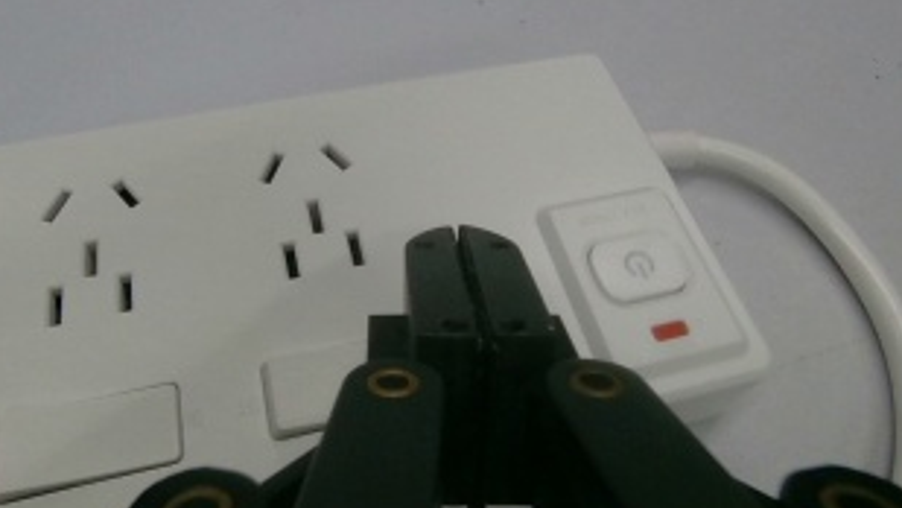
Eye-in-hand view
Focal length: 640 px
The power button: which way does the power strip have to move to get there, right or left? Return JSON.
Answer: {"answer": "right"}
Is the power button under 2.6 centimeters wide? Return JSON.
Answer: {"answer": true}
